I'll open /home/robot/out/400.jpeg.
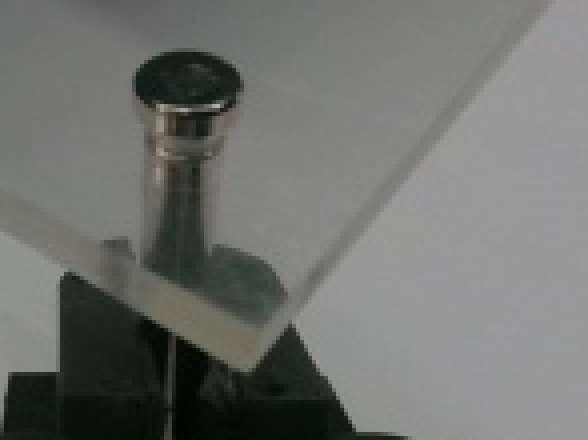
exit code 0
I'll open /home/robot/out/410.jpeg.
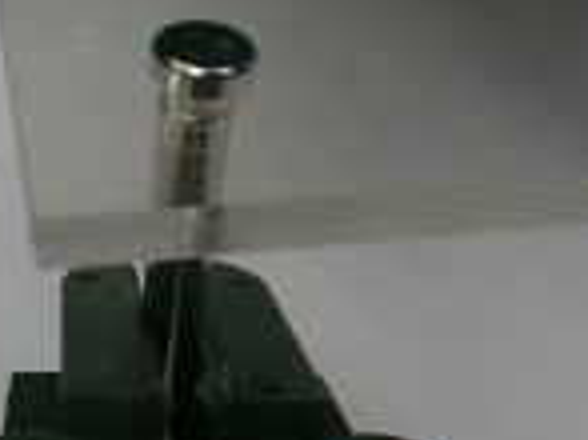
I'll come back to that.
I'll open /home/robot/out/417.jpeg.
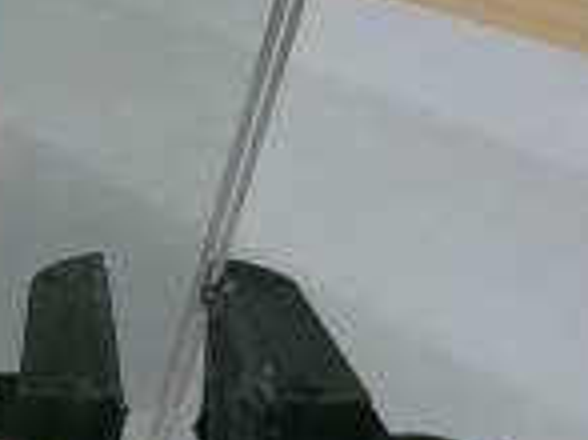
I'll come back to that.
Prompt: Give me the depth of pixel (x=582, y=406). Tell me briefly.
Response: About 29.9 cm from the camera.

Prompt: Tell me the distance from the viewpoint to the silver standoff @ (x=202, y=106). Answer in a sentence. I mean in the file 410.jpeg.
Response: That's 7.1 cm.

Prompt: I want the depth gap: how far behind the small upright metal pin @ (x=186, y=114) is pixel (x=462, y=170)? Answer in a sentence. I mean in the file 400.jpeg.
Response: My estimate is 10.5 cm.

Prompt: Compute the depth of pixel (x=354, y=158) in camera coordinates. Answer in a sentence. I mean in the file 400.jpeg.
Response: It's roughly 16.2 cm from the lens.

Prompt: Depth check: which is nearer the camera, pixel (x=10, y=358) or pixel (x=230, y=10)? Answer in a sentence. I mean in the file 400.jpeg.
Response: Pixel (x=10, y=358) is closer to the camera.

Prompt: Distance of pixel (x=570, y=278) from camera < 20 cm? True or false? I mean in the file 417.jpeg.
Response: false

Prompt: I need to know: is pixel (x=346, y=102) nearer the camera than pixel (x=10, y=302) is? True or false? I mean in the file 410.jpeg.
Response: false

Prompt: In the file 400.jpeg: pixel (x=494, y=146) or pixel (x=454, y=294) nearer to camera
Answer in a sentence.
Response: Pixel (x=454, y=294) sits closer.

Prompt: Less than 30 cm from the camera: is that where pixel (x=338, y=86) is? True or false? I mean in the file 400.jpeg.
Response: true

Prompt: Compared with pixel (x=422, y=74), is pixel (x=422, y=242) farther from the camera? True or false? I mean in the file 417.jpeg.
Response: false

